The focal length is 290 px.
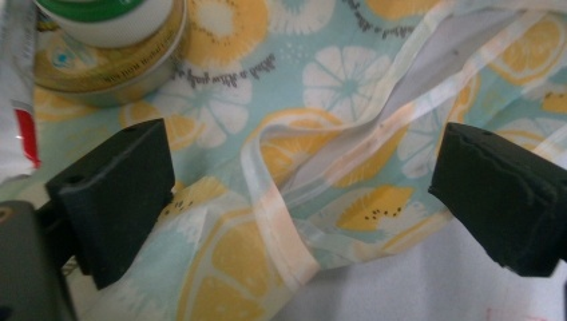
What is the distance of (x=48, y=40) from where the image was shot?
0.096 meters

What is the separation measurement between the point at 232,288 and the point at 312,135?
0.065 metres

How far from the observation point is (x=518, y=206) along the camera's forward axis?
64 millimetres

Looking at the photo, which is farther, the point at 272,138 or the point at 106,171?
the point at 272,138

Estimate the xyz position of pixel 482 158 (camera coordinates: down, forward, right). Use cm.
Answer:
(-0.1, 7.2, 4.9)

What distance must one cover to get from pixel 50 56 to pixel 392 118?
0.125 metres

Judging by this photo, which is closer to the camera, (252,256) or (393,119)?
(252,256)

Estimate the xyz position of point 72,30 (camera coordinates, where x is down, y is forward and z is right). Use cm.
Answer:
(-4.0, 8.9, -6.5)

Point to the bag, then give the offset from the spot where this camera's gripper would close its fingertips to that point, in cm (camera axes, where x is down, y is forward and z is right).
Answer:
[314, 166], offset (0.7, 0.8, 0.8)

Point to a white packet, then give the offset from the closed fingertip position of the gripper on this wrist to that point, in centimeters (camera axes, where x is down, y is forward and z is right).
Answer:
(16, 100), offset (-1.2, -3.0, -7.7)

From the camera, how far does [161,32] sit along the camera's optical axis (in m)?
0.102

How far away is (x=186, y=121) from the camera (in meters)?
0.117

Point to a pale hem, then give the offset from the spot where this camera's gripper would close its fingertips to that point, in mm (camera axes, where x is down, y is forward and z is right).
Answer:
(274,226), offset (22, -30, -7)

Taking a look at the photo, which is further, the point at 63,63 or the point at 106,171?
the point at 63,63

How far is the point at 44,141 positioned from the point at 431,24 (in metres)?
0.172

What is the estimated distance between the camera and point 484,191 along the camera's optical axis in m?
0.072

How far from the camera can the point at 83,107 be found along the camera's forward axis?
11.4cm

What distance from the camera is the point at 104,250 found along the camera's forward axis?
62 mm

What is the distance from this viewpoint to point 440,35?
5.33 inches

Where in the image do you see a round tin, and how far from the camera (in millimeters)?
[110, 63], 98 millimeters

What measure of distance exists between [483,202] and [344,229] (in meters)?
0.047
